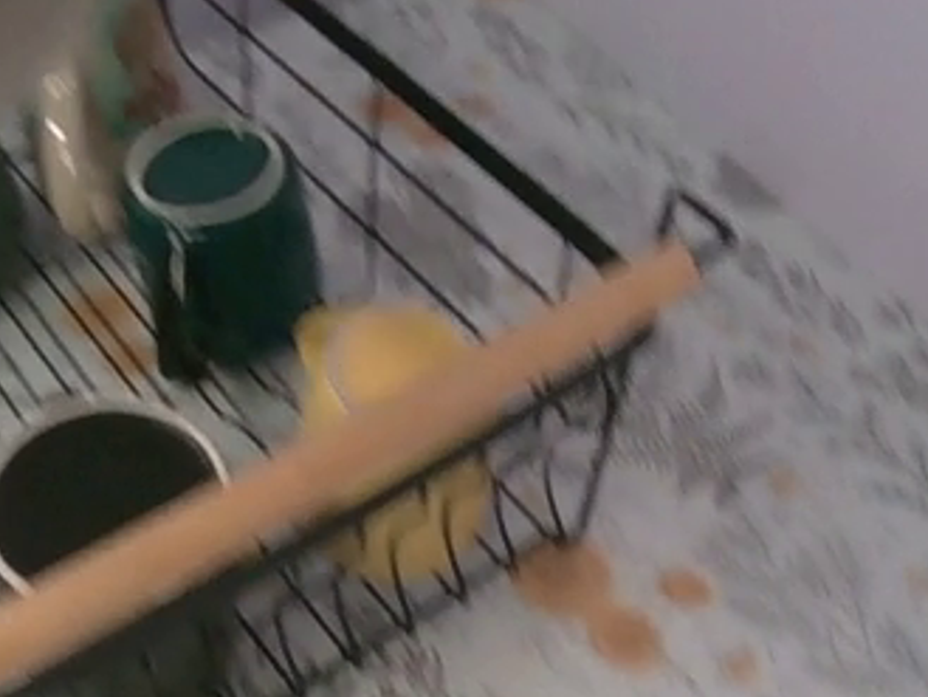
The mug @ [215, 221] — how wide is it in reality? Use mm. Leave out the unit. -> 79
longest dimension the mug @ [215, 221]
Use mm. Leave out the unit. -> 118
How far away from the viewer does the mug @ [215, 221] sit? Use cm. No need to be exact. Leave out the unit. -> 53
